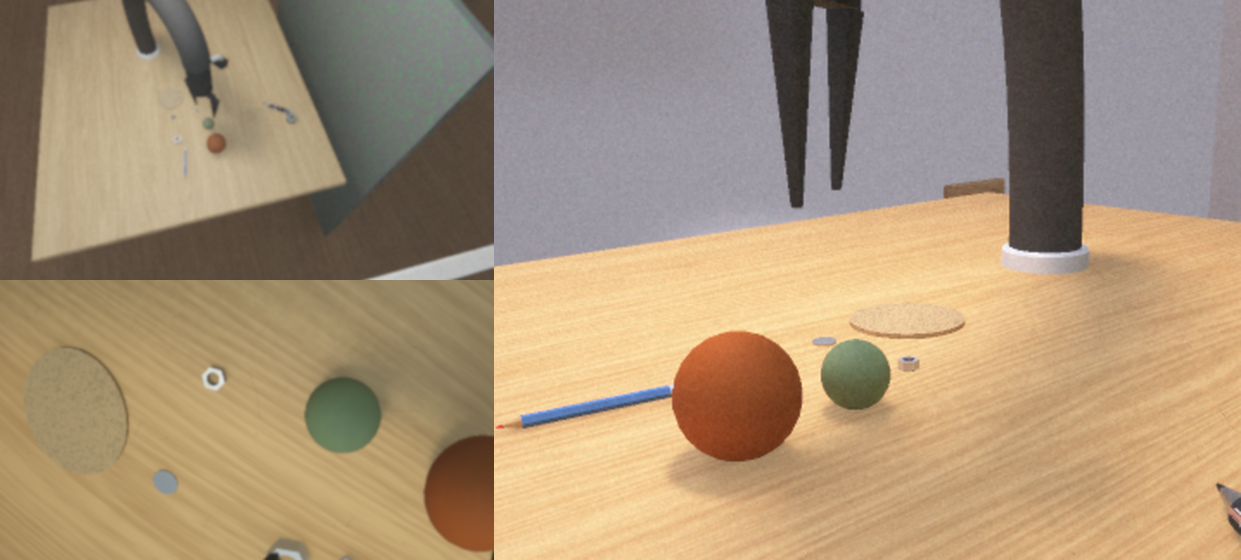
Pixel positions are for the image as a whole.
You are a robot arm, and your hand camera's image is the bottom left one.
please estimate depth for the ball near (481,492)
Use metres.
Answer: 0.191
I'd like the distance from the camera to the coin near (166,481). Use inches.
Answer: 12.0
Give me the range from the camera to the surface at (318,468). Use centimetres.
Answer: 27.6
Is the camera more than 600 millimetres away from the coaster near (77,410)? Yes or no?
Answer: No.
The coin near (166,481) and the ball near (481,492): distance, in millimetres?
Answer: 206
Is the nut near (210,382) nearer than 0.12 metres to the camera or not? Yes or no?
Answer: No.
